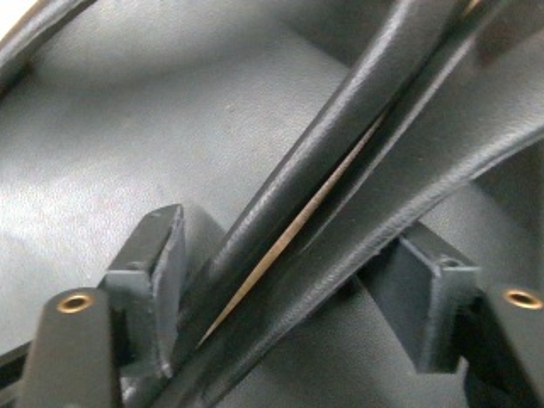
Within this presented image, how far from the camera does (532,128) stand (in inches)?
3.34

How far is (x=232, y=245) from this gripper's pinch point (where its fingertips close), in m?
0.013

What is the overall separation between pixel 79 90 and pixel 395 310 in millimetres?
132

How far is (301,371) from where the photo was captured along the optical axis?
0.127 metres

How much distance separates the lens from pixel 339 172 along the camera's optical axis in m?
0.101

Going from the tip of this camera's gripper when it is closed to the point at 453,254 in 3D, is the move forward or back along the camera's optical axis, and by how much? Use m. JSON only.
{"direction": "back", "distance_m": 0.037}

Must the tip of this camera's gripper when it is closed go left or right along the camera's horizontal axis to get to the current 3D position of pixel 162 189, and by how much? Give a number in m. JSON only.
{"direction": "left", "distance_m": 0.040}

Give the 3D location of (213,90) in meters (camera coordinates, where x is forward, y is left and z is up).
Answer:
(0.138, 0.022, 0.043)

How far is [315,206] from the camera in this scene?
11.7 centimetres

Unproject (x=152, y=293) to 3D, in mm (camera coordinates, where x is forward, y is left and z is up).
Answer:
(69, 23, -17)

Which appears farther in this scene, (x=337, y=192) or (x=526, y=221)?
(x=526, y=221)

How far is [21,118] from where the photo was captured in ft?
0.439

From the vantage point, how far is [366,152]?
0.304 ft

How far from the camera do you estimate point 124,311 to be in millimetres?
69

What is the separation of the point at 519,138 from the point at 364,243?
0.042 m

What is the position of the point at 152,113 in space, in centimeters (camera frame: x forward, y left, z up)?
(13.6, 4.5, 3.4)

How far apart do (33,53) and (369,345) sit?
167 millimetres

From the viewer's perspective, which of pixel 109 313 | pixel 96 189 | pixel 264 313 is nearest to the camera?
pixel 109 313

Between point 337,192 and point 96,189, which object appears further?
point 96,189

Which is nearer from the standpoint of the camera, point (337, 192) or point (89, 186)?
point (337, 192)

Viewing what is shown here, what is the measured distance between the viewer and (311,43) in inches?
5.57

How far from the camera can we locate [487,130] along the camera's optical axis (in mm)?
89

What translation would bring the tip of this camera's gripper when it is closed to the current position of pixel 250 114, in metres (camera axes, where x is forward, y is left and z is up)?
(0.025, 0.008, 0.042)

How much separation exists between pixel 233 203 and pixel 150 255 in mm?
62

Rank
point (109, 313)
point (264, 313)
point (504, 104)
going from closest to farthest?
point (109, 313), point (504, 104), point (264, 313)

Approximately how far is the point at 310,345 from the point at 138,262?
0.259 ft
